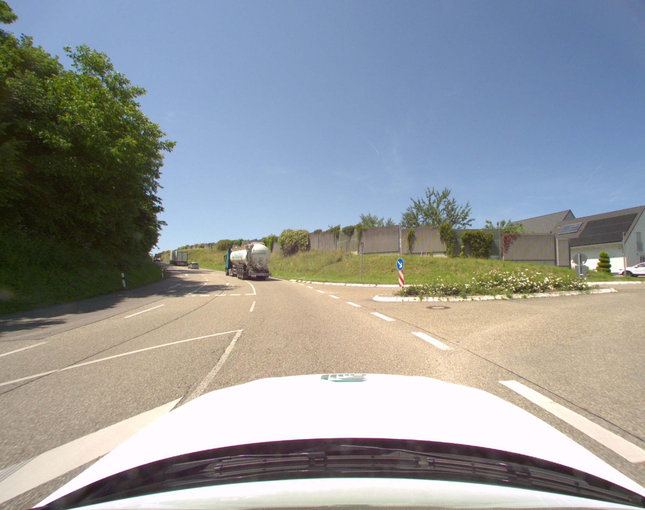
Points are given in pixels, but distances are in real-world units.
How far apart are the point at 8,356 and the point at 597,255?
50.1m

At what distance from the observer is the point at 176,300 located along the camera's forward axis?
44.2ft

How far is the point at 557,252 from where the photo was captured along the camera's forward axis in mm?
25570

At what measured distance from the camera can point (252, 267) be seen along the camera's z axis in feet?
93.9

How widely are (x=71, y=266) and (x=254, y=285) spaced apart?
33.9ft

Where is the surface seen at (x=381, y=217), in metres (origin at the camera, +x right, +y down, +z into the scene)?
(9.00, -5.51, 41.70)

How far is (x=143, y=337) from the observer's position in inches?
257

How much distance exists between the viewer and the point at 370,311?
9.29m

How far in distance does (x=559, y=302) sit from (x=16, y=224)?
2475 cm

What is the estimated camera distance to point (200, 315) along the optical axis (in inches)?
375

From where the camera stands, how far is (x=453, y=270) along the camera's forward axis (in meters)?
24.2

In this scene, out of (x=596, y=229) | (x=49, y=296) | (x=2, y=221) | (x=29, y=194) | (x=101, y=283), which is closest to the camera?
(x=49, y=296)

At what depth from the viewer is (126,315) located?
9.77 metres

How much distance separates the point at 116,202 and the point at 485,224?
35.2 meters

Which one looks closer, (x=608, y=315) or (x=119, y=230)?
(x=608, y=315)

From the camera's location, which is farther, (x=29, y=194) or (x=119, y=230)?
(x=119, y=230)

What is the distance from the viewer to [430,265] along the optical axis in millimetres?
25500

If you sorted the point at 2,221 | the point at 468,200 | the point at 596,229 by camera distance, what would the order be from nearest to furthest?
the point at 2,221 < the point at 468,200 < the point at 596,229

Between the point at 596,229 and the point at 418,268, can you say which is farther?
the point at 596,229

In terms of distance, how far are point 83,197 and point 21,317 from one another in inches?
392

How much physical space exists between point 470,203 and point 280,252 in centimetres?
3138

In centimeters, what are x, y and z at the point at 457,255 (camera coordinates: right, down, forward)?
(1269, 10, 2544)

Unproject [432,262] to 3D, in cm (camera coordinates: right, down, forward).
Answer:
(1037, 73, 2570)
